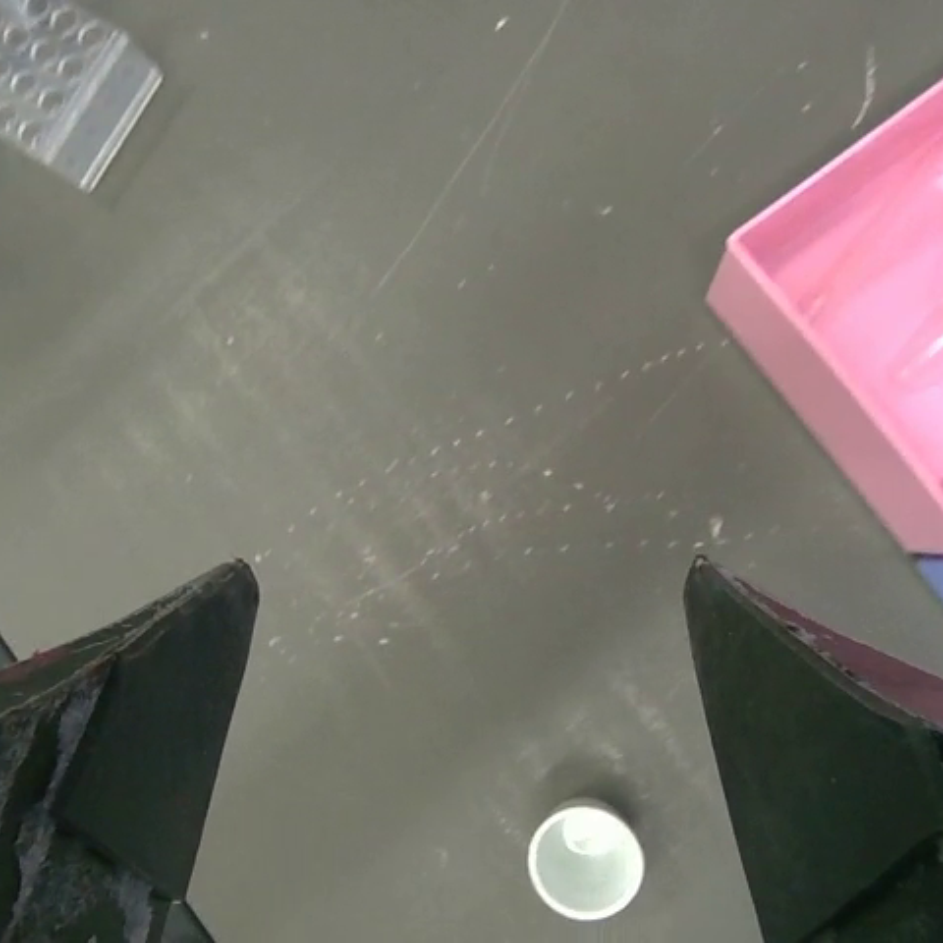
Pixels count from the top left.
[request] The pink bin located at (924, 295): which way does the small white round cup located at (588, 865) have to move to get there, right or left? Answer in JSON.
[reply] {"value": "right"}
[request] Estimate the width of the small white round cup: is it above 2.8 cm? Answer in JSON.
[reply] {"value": true}
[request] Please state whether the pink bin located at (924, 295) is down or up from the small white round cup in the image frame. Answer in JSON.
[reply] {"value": "up"}
